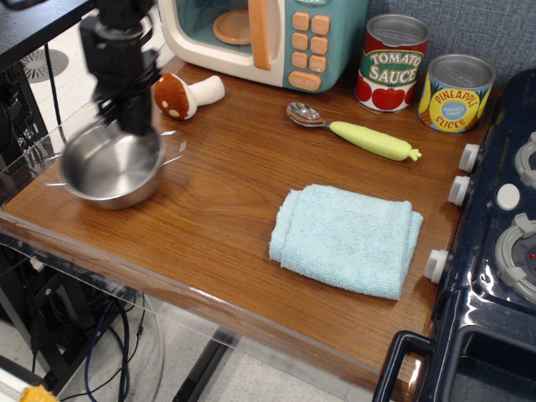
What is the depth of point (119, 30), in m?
0.43
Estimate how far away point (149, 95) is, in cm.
49.2
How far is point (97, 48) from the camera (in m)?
0.45
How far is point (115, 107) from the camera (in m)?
0.46
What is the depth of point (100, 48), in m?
0.45
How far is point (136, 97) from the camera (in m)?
0.47
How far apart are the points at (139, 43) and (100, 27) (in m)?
0.04
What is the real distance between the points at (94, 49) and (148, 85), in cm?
5.8
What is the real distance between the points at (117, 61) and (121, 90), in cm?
2.8
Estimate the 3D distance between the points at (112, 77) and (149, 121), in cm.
6.4
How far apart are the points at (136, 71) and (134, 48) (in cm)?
2.2
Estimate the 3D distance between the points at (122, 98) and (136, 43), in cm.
5.1
